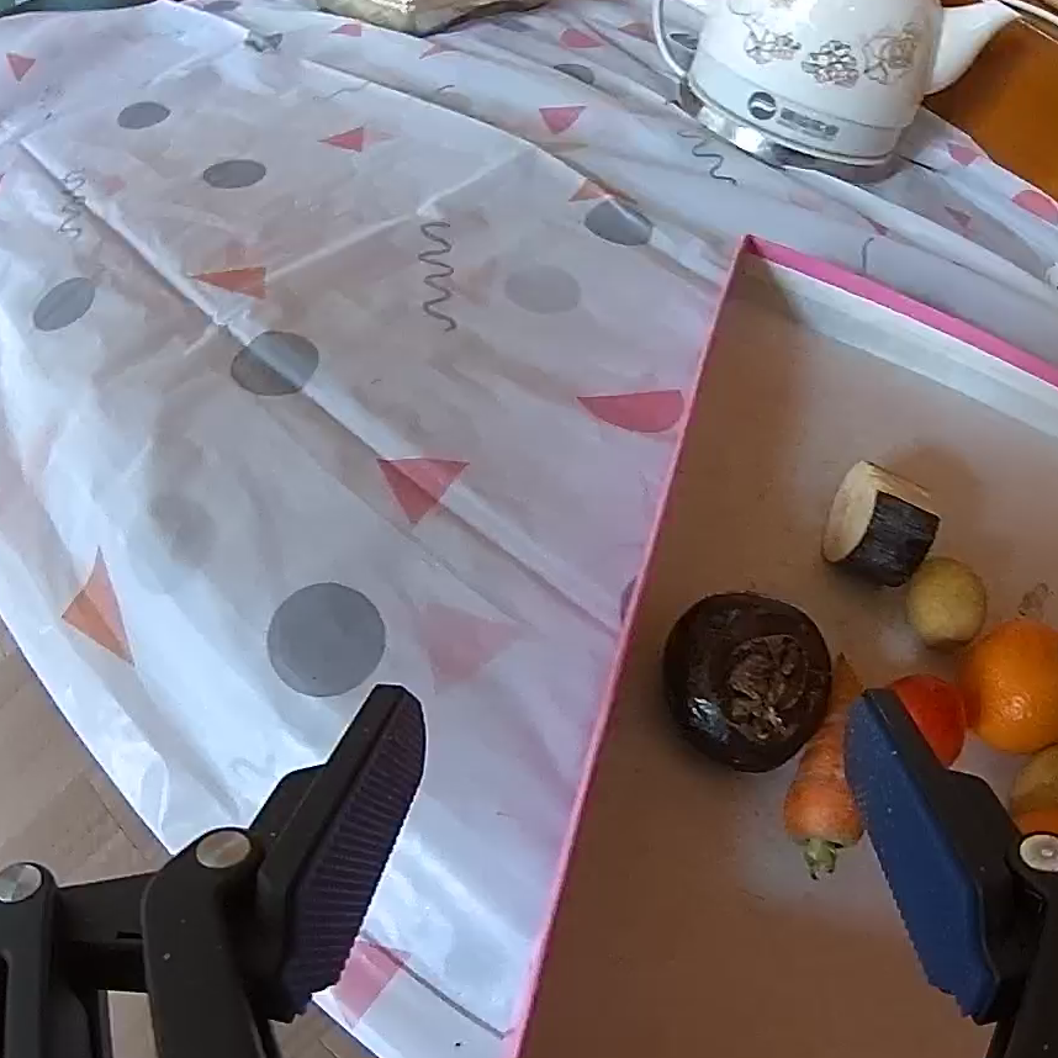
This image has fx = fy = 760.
Which side border of the image, right or left, has less space between it and the tapered carrot?

Right

To fix the centring error on the tapered carrot, should the camera be rotated right or left?

Right

